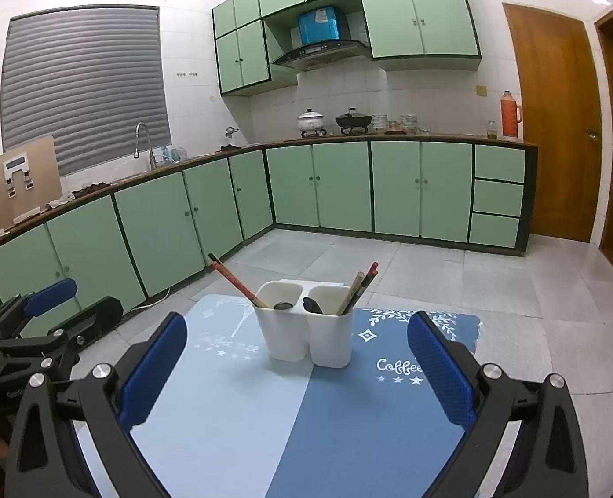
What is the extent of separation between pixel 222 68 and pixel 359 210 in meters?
1.94

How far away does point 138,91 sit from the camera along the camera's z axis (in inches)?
62.09

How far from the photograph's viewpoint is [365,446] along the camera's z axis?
0.28m

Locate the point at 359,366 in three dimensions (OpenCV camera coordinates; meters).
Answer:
(0.086, 0.192, 0.406)

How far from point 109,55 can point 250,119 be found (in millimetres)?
1734

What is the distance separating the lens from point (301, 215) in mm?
2333

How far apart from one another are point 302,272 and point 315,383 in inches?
53.50

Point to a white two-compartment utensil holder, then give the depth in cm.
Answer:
[306,327], 38.7 cm

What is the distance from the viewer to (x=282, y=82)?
7.152 feet

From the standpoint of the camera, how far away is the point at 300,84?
231.4 centimetres

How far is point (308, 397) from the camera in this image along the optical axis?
0.36 m

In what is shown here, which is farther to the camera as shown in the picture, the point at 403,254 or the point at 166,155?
the point at 166,155

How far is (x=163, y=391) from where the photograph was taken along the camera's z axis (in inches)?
14.52

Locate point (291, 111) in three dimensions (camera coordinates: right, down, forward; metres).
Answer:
(-0.147, -1.391, 2.494)

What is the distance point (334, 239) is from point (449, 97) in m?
1.55

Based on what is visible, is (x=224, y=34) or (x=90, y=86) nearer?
(x=90, y=86)

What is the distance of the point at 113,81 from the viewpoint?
1.36 metres

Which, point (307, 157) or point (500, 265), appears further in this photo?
point (307, 157)
